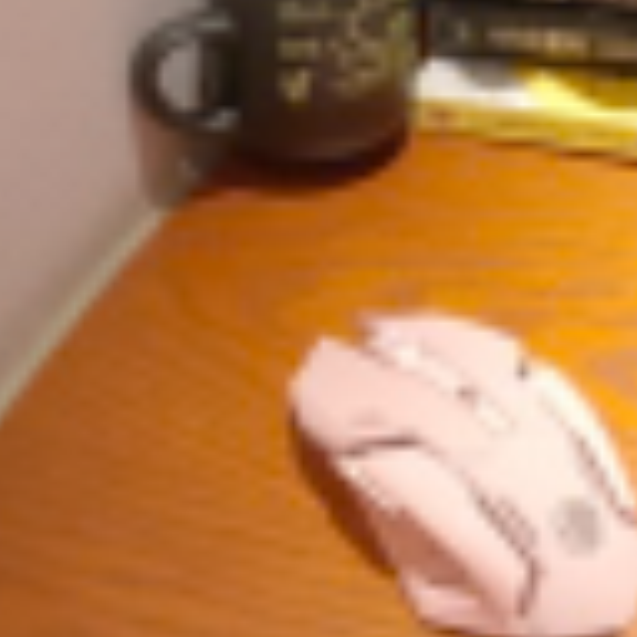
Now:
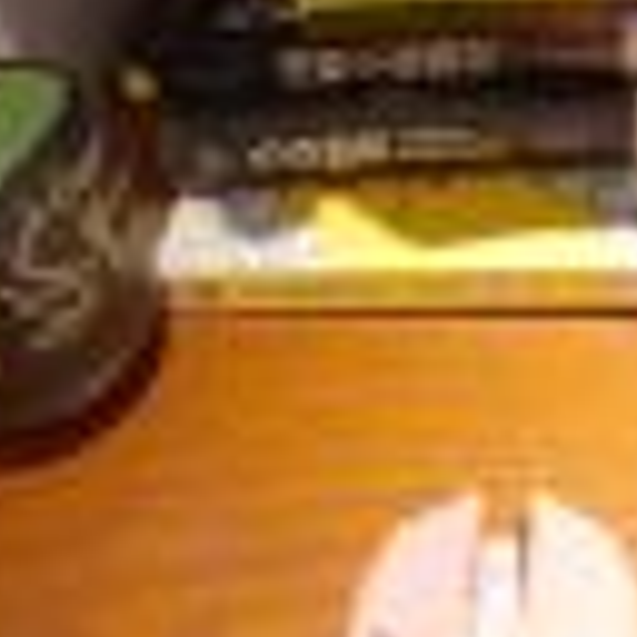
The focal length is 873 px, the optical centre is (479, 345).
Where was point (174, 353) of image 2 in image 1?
[409, 149]
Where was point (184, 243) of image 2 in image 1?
[432, 82]
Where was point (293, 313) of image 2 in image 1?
[499, 144]
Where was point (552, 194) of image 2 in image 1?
out of view
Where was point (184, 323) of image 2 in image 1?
[419, 134]
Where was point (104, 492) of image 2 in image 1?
[344, 215]
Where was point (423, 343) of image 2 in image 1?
[589, 174]
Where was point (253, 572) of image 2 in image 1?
[449, 268]
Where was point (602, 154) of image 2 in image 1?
out of view
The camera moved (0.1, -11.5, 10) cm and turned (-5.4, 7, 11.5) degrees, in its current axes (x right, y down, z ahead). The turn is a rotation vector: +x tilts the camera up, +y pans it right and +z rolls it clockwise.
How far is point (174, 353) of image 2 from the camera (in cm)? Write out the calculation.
Match in image 1: (409, 149)
Lens distortion: too large to triangulate
Estimated depth ≈ 27.9 cm
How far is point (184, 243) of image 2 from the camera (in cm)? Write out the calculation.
Match in image 1: (432, 82)
Lens distortion: too large to triangulate
Estimated depth ≈ 28.5 cm
